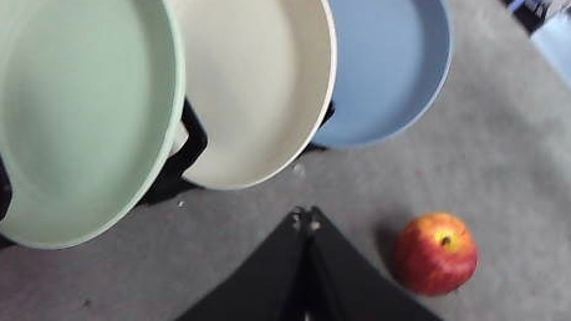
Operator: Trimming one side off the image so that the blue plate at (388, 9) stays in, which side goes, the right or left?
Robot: Left.
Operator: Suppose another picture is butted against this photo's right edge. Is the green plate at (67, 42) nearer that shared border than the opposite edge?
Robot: No.
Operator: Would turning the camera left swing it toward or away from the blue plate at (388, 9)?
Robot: Away from.
